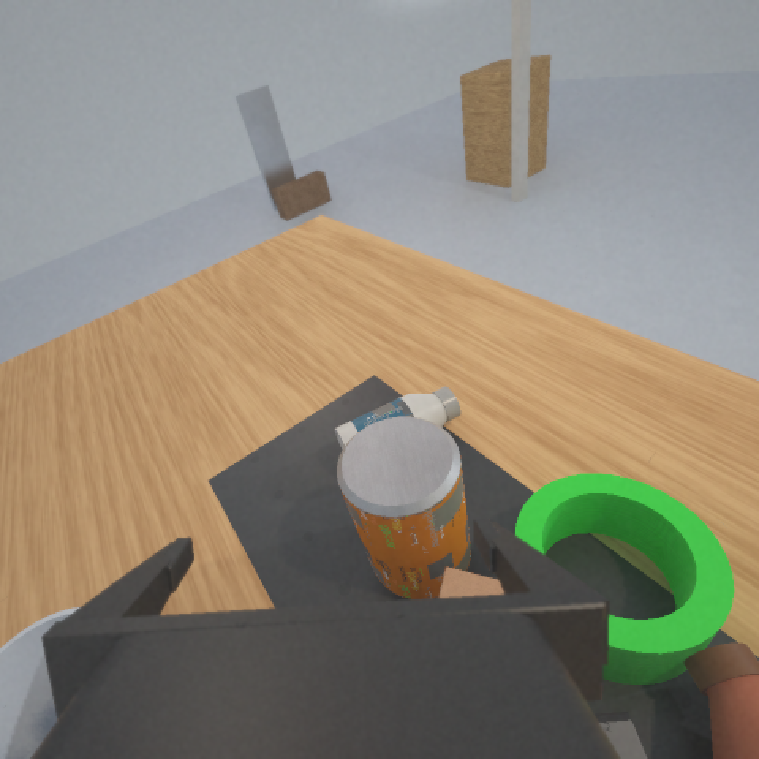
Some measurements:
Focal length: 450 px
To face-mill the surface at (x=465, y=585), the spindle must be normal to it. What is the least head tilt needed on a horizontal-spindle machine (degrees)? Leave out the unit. 90
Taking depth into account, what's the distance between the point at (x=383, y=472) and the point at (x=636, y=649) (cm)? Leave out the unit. 14.9
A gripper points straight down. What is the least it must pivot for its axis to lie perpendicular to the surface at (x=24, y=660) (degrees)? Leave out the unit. 87
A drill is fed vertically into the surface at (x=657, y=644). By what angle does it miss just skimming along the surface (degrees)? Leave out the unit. 88
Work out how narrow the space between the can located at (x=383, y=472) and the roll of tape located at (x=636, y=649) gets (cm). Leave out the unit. 2.9
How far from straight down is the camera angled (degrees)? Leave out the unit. 50
